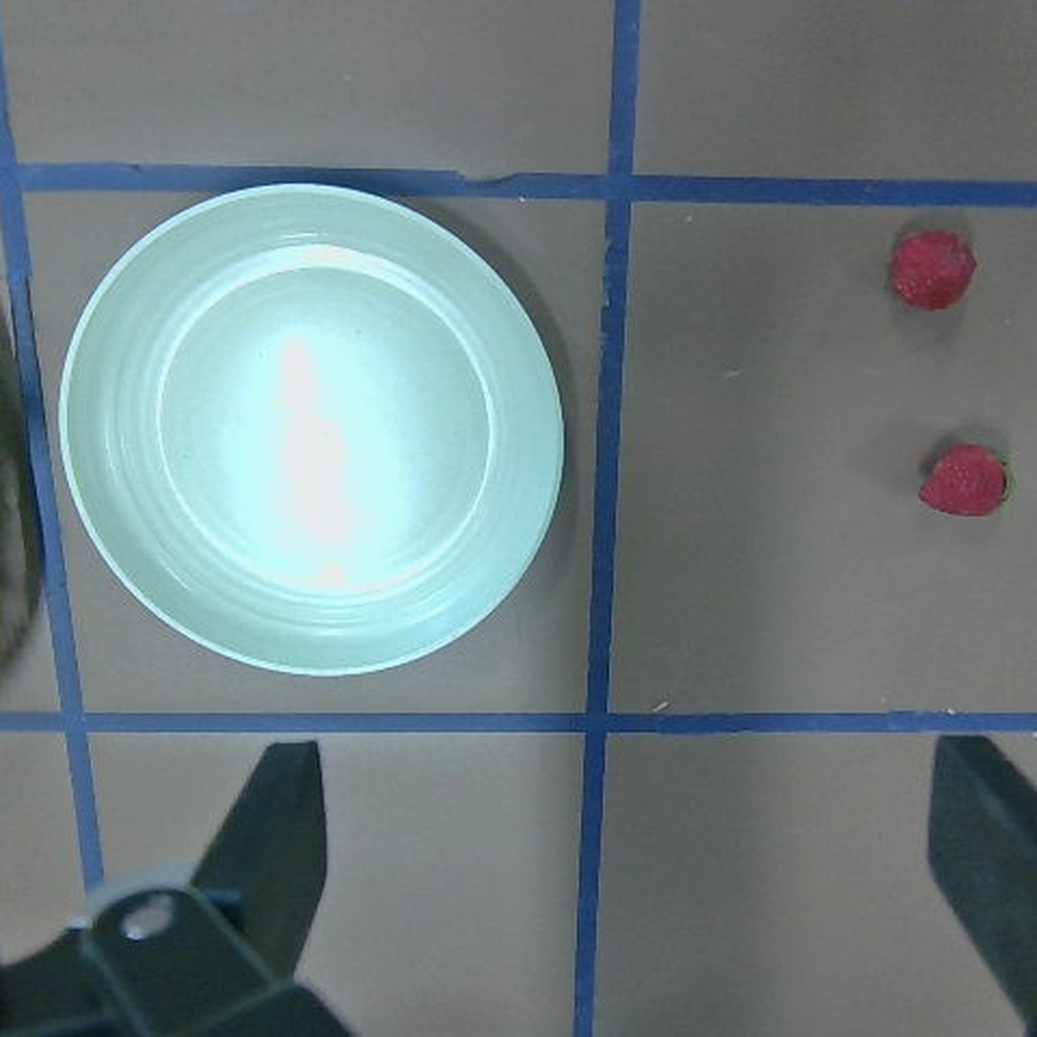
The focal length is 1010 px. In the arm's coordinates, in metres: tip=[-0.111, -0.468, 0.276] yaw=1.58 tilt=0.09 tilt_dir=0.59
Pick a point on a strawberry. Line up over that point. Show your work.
Strawberry: at (971, 480)
Spot straight below the gripper: (563, 435)
Error right in the picture ≈ 0.165 m
Error up in the picture ≈ -0.022 m
Picture right, in the arm's axes = (cos(yaw), sin(yaw)) = (cos(1.58), sin(1.58)) = (-0.009, 1.000)
Picture up, in the arm's axes = (-sin(yaw), cos(yaw)) = (-1.000, -0.009)
Move = error right × picture right + error up × picture up = 0.165 × (-0.009, 1.000) + (-0.022) × (-1.000, -0.009) = (0.021, 0.165) m
Target = tip + move = (-0.111, -0.468) + (0.021, 0.165) = (-0.090, -0.303) m
Distance to move = √(0.021² + 0.165²) = 0.166 m
Lined up to begin with (within 0.02 m)? 0.166 ≥ 0.02, so no
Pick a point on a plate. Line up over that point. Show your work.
Plate: at (312, 433)
Spot straight below the gripper: (563, 435)
Error right in the picture ≈ -0.103 m
Error up in the picture ≈ 0.002 m
Picture right, in the arm's axes = (cos(yaw), sin(yaw)) = (cos(1.58), sin(1.58)) = (-0.009, 1.000)
Picture up, in the arm's axes = (-sin(yaw), cos(yaw)) = (-1.000, -0.009)
Move = error right × picture right + error up × picture up = -0.103 × (-0.009, 1.000) + 0.002 × (-1.000, -0.009) = (-0.001, -0.103) m
Target = tip + move = (-0.111, -0.468) + (-0.001, -0.103) = (-0.112, -0.571) m
Distance to move = √((-0.001)² + (-0.103)²) = 0.103 m
Lined up to begin with (within 0.02 m)? 0.103 ≥ 0.02, so no
